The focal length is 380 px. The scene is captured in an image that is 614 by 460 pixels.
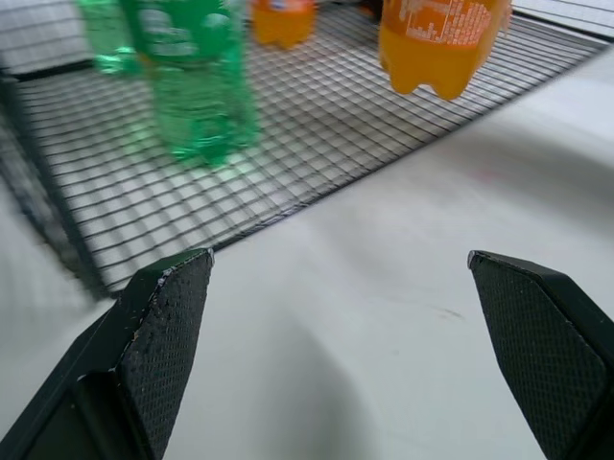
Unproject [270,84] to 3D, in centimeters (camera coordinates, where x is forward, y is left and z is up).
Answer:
(30.8, 3.0, 12.0)

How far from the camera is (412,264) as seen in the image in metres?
0.176

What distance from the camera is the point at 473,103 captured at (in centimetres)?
28.6

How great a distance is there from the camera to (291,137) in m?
0.255

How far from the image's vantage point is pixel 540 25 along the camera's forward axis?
1.291 feet

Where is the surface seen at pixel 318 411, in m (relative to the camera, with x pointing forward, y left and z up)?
(0.129, -0.004, -0.062)

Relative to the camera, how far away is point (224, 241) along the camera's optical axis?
0.189 metres

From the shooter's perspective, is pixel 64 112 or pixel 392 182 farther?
pixel 64 112

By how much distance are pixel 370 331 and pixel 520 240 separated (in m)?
0.095

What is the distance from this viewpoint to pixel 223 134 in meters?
0.226

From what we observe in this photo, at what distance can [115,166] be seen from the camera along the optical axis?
0.237 m

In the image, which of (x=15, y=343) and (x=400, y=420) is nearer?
(x=400, y=420)

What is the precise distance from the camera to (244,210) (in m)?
0.206

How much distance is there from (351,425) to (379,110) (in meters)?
0.220

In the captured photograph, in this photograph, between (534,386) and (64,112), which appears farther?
(64,112)

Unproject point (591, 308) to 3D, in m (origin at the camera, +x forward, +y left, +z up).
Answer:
(0.066, -0.050, -0.014)

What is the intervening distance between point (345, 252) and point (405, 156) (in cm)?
9.1

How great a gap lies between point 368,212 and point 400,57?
8.4 centimetres

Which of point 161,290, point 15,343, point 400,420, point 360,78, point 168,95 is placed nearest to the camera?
point 161,290

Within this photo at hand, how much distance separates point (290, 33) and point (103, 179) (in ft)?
0.718

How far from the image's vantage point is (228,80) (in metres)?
0.205

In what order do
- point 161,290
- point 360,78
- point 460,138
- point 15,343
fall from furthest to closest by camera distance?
point 360,78 > point 460,138 > point 15,343 > point 161,290

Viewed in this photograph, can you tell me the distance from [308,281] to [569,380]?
0.378 ft
